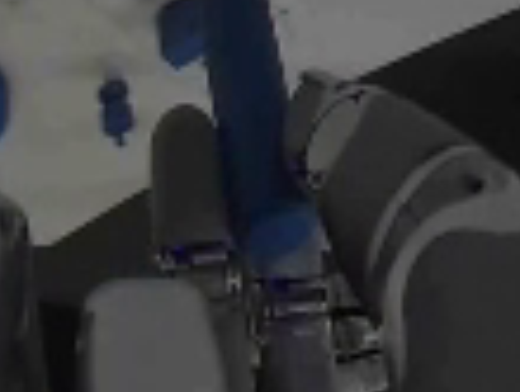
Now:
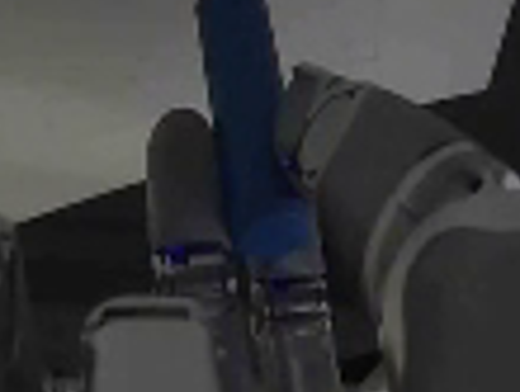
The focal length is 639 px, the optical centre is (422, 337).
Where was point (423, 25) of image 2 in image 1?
out of view
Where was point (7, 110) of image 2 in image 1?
[322, 13]
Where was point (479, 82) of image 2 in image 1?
out of view
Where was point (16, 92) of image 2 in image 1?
out of view
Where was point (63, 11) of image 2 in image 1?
out of view
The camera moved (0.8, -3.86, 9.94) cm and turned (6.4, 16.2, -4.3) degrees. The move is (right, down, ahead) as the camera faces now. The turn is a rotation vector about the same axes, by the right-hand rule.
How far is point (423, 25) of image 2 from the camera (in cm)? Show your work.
In image 1: out of view, so can't triangulate
Estimated depth ≈ 19.4 cm
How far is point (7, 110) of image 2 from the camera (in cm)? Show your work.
In image 1: (322, 13)
Lens distortion: too large to triangulate
Estimated depth ≈ 15.5 cm
